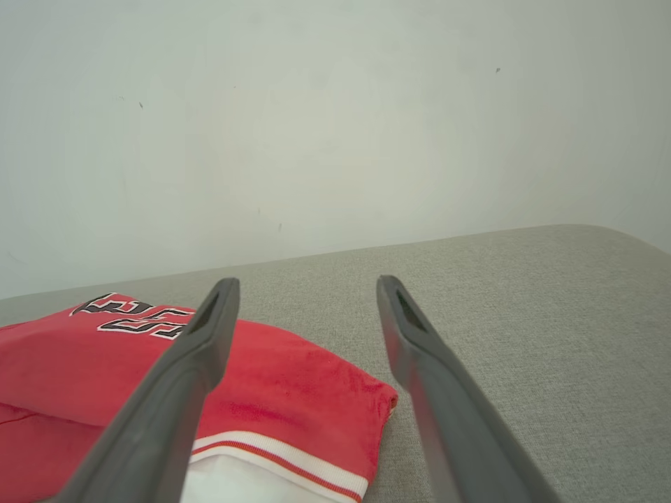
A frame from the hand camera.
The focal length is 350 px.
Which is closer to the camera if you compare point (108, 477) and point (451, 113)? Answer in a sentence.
It looks like point (108, 477) is nearer.
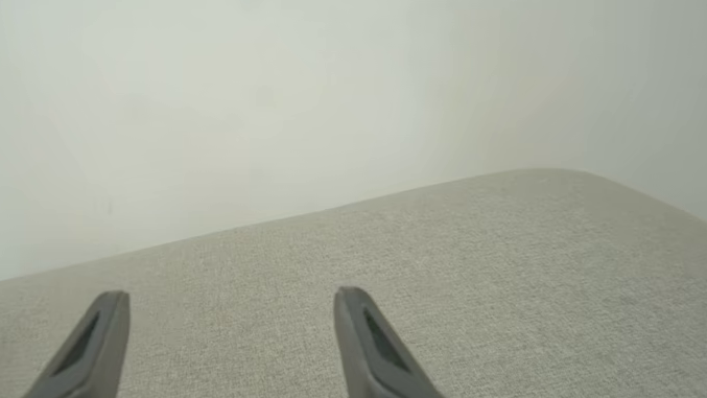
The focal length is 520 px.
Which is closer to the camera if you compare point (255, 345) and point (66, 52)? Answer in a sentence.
It looks like point (255, 345) is nearer.
